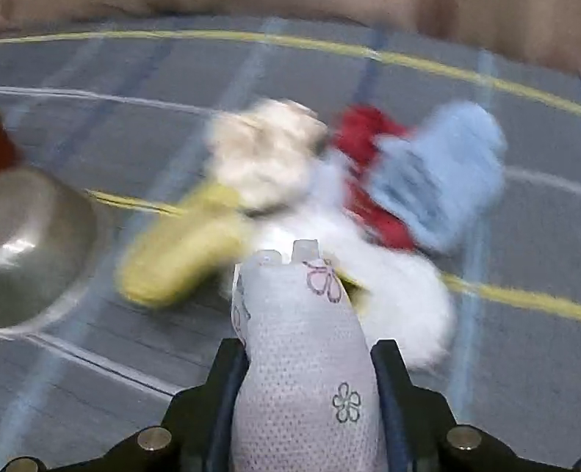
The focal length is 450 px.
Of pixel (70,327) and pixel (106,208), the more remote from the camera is pixel (106,208).
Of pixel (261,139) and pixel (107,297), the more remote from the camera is pixel (261,139).
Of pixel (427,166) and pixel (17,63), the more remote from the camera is pixel (17,63).
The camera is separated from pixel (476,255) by 0.257 m.
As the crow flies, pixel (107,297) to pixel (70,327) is 0.029 m.
